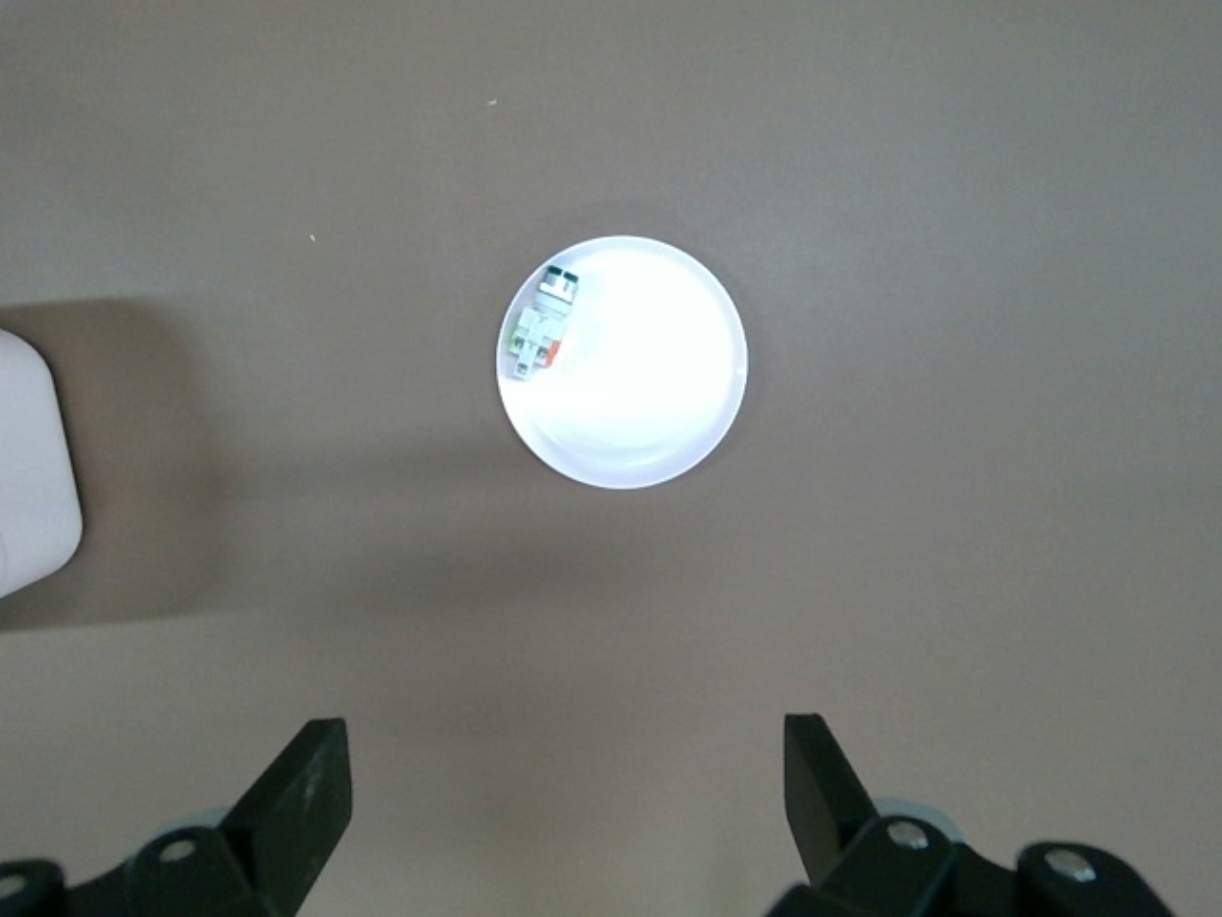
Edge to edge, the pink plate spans 7.3 inches.
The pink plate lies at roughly 22.1 inches from the camera.
